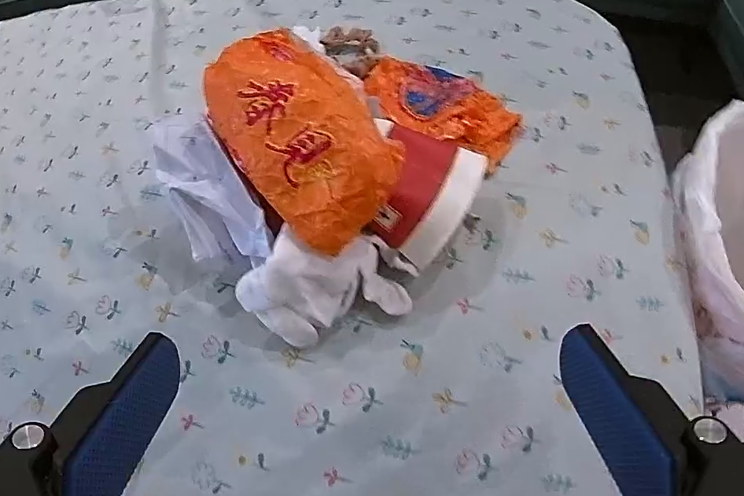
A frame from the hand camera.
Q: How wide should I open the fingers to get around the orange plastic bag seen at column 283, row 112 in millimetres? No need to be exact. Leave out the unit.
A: 80
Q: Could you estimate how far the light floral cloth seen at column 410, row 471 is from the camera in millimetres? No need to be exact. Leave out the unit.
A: 243
